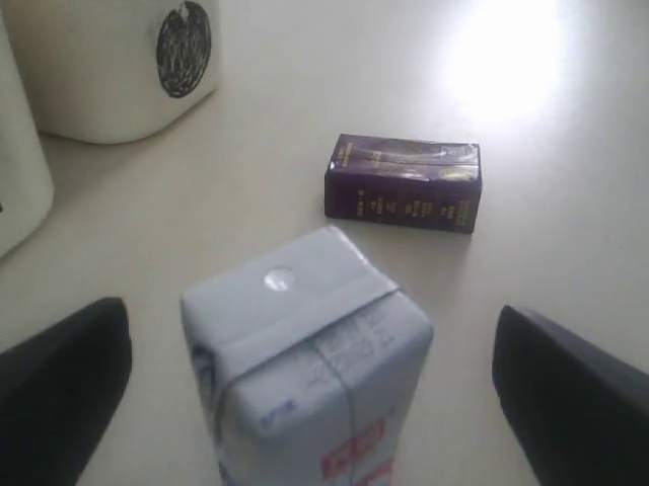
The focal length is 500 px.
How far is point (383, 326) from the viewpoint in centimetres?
10.5

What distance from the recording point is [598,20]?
0.524m

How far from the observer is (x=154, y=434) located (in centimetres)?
19.6

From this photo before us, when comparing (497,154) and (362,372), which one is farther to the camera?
(497,154)

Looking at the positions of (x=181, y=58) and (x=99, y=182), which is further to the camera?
(x=181, y=58)

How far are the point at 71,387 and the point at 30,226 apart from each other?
231 millimetres

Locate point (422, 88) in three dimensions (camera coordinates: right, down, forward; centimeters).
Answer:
(8.4, -11.1, 42.1)

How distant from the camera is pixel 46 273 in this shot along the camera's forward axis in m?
0.268

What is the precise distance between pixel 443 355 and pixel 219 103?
287mm

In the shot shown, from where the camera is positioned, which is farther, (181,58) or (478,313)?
(181,58)

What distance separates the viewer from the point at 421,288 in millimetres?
248

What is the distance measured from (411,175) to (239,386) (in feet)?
0.651

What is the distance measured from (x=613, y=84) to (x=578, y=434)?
0.410 metres

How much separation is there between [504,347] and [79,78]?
0.307 metres

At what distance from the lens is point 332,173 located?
280 mm

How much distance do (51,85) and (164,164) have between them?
0.084 meters

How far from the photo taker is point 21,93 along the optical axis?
26.5cm

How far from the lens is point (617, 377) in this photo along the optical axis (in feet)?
0.268

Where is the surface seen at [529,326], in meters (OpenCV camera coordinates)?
(0.042, 0.022, 0.103)

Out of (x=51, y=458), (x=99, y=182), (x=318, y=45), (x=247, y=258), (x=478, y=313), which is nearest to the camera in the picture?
(x=51, y=458)

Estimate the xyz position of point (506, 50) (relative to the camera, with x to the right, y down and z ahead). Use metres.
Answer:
(0.174, -0.161, 0.475)

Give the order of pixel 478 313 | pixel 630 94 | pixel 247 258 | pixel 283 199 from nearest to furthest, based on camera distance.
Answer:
pixel 478 313, pixel 247 258, pixel 283 199, pixel 630 94

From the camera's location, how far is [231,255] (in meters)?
0.272
